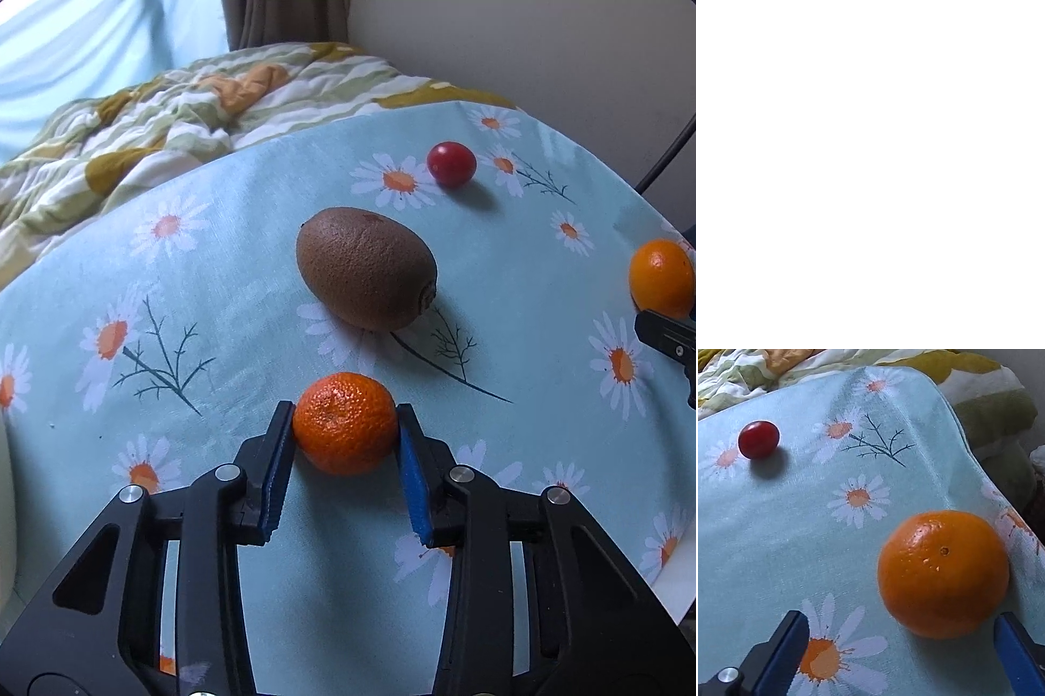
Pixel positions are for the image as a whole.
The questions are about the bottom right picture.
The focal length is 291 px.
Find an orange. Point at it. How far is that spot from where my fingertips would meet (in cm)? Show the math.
Where the fingertips would meet: at (901, 620), depth ~ 12.9 cm
Orange: at (943, 573), depth ~ 10.8 cm
Ahead = object depth - fingertip depth = 10.8 - 12.9 = -2.1 cm
Right of the fingertips ~ 1.6 cm
Down from the fingertips ~ -2.4 cm
Distance = sqrt(ahead**2 + right**2 + down**2) = sqrt((-2.1)**2 + 1.6**2 + (-2.4)**2) = 3.6 cm
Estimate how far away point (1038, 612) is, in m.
0.109
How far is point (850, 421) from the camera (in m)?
0.224
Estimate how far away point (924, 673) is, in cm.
13.2
